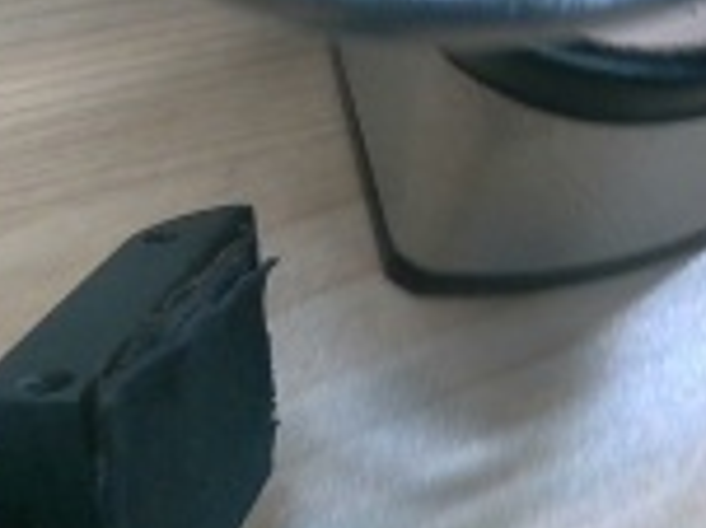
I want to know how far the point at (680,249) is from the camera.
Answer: 5.4in.
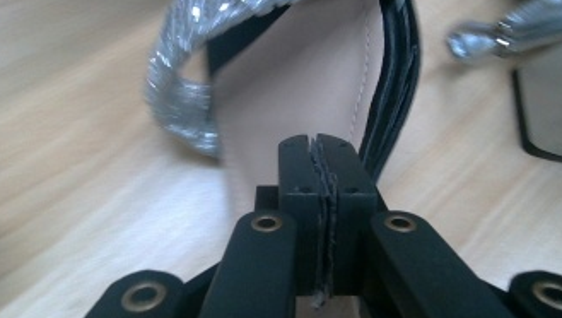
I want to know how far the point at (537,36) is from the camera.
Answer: 5.7in.
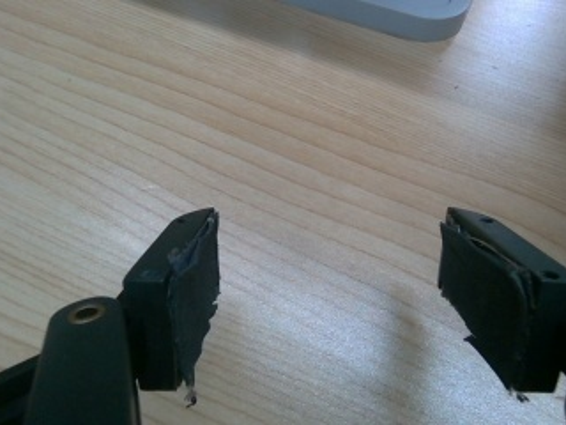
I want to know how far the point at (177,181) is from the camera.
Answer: 5.8in.
